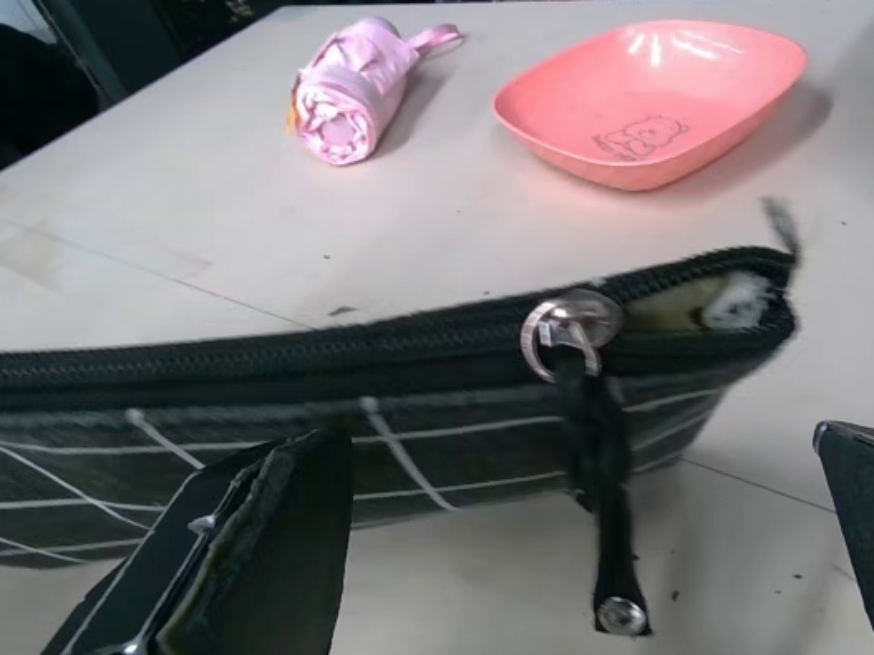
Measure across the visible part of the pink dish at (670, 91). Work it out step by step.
True span ≈ 13.6 cm
Edge pixels: (538, 154), (784, 38)
Span in pixels = √((784 - 538)² + (154 - 38)²) = 272 px
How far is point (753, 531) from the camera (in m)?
0.19
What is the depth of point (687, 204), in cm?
30.8
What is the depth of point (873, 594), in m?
0.09
